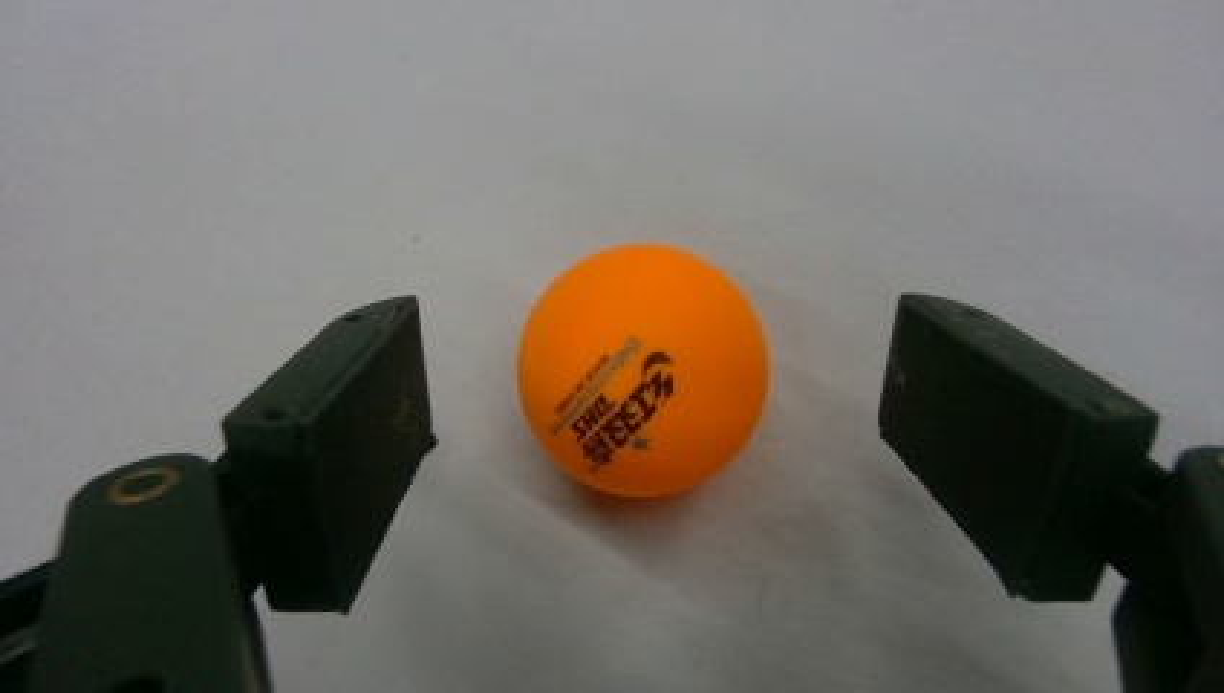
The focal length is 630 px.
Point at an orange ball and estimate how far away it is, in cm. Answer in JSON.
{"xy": [645, 353], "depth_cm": 8.8}
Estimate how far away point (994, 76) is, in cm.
14.3
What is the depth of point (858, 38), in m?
0.15
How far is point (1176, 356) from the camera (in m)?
0.11
